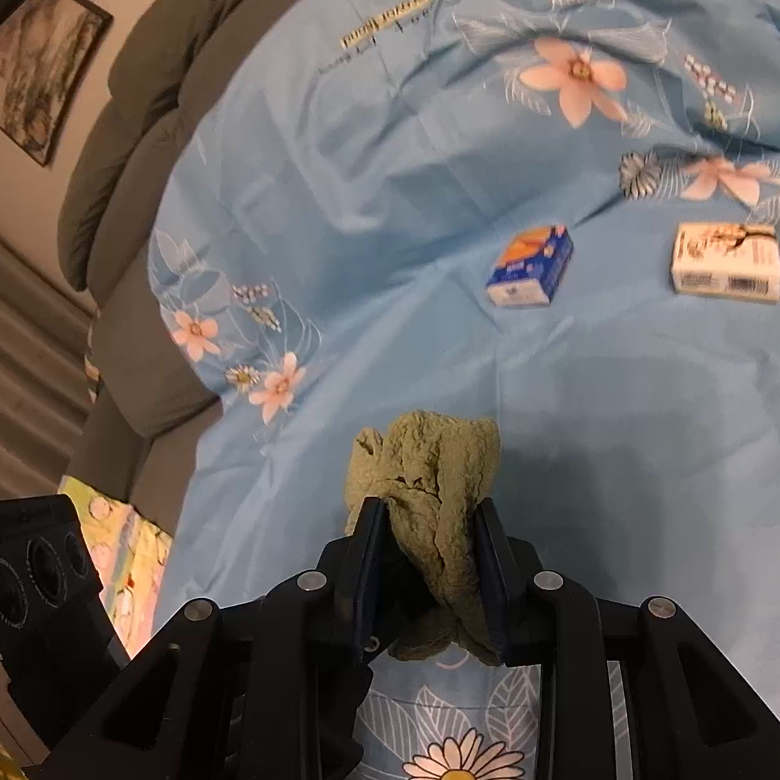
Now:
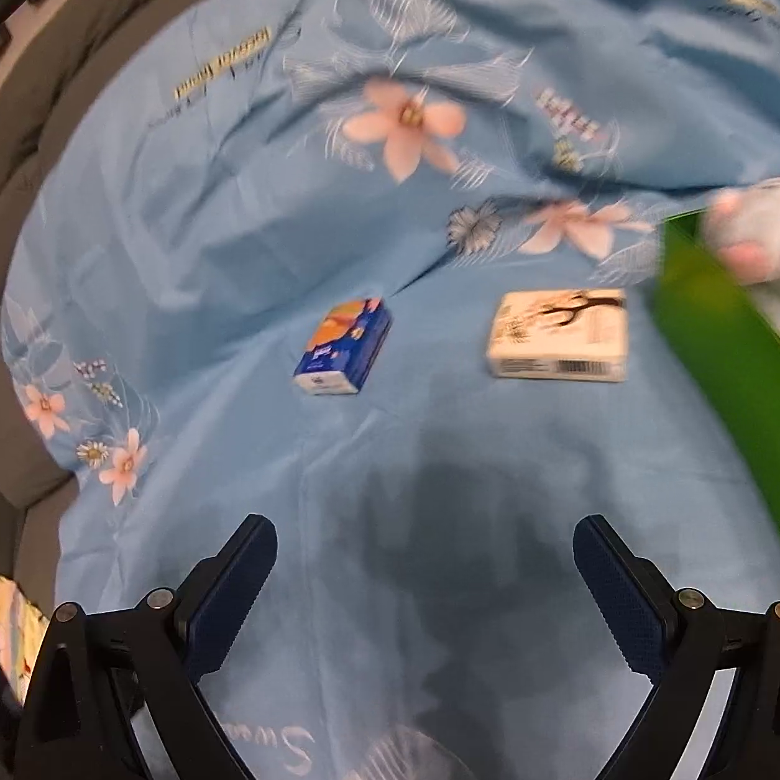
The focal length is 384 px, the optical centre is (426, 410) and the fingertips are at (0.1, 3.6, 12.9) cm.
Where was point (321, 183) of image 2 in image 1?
[505, 122]
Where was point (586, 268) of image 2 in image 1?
[741, 211]
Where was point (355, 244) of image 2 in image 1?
[535, 180]
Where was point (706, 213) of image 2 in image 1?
out of view
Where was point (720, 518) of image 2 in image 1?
out of view
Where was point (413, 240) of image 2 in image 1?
[587, 180]
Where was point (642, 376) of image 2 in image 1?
out of view
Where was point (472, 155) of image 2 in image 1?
[636, 107]
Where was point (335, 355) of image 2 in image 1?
[530, 268]
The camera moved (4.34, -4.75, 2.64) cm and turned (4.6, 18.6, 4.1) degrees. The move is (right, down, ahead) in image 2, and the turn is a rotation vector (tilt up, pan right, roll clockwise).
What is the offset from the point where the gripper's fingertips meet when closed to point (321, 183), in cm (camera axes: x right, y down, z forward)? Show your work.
Match in image 1: (505, 122)
Lens distortion: too large to triangulate
Estimated depth ≈ 25.1 cm
Right of the camera ≈ -8.1 cm
Down from the camera ≈ -17.6 cm
From the fingertips = (right, down, depth) − fingertips = (-8.1, -17.6, 25.1) − (0.1, 3.6, 12.9) = (-8.2, -21.2, 12.2) cm
Between the fingers? no
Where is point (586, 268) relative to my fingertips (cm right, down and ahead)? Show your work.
Match in image 1: (741, 211)
Lens distortion: too large to triangulate
Estimated depth ≈ 23.8 cm
Right of the camera ≈ 11.1 cm
Down from the camera ≈ -9.9 cm
From the fingertips = (right, down, depth) − fingertips = (11.1, -9.9, 23.8) − (0.1, 3.6, 12.9) = (11.0, -13.5, 10.9) cm
Between the fingers? no
